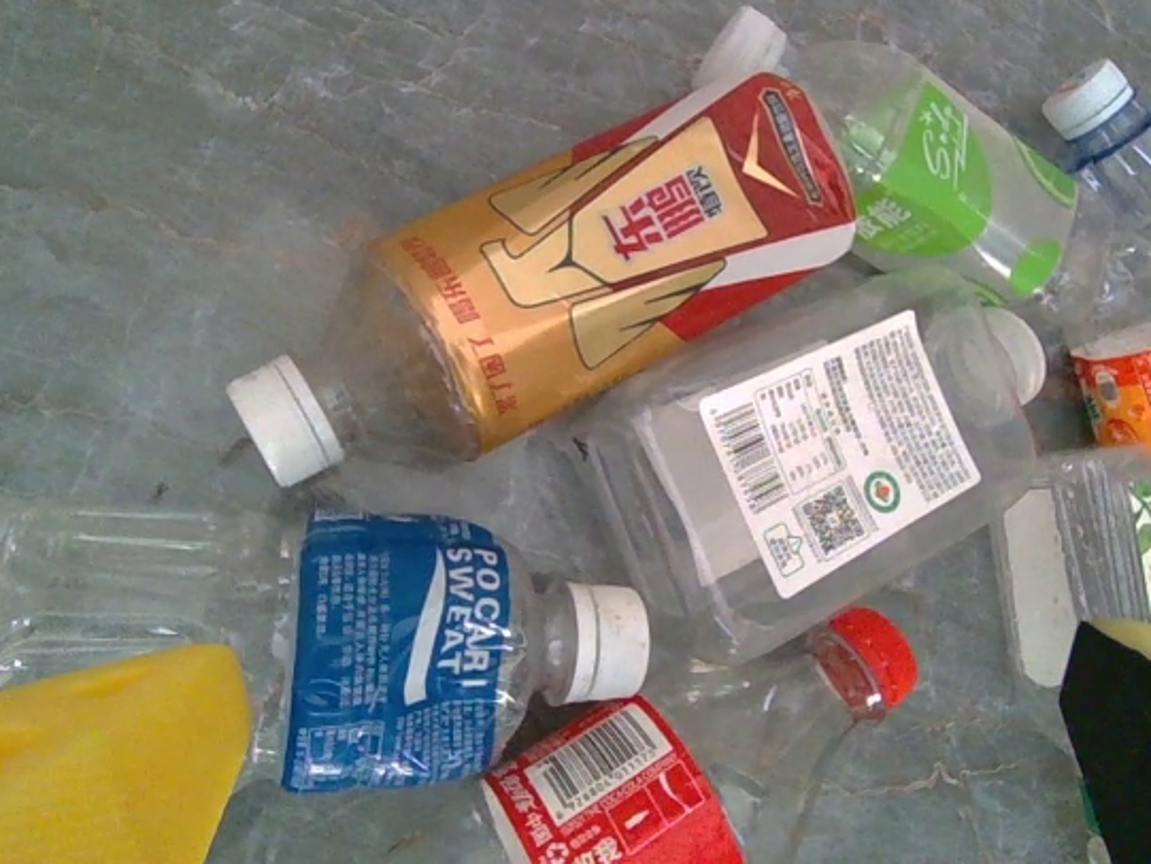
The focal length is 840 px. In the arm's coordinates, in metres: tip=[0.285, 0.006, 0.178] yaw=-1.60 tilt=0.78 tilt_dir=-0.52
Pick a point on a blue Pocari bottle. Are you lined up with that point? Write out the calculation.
Blue Pocari bottle: at (375, 652)
Where the gripper would land, going straight down: (456, 602)
Offset right in the image ≈ -0.018 m
Offset up in the image ≈ -0.010 m
Image right, in the arm's axes = (cos(yaw), sin(yaw)) = (cos(-1.60), sin(-1.60)) = (-0.029, -1.000)
Image up, in the arm's axes = (-sin(yaw), cos(yaw)) = (1.000, -0.029)
Move = offset right × image right + offset up × image up = -0.018 × (-0.029, -1.000) + (-0.010) × (1.000, -0.029) = (-0.009, 0.018) m
New position = tip + move = (0.285, 0.006) + (-0.009, 0.018) = (0.276, 0.024) m
Distance to move = √((-0.009)² + 0.018²) = 0.02012 m
Lined up (within 0.02 m)? 0.02012 ≥ 0.02, so no
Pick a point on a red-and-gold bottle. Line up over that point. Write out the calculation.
Red-and-gold bottle: at (588, 258)
Where the gripper would land, going straight down: (456, 602)
Offset right in the image ≈ 0.030 m
Offset up in the image ≈ 0.085 m
Image right, in the arm's axes = (cos(yaw), sin(yaw)) = (cos(-1.60), sin(-1.60)) = (-0.029, -1.000)
Image up, in the arm's axes = (-sin(yaw), cos(yaw)) = (1.000, -0.029)
Move = offset right × image right + offset up × image up = 0.030 × (-0.029, -1.000) + 0.085 × (1.000, -0.029) = (0.084, -0.032) m
New position = tip + move = (0.285, 0.006) + (0.084, -0.032) = (0.369, -0.026) m
Distance to move = √(0.084² + (-0.032)²) = 0.090 m
Lined up before moving (within 0.02 m)? 0.090 ≥ 0.02, so no
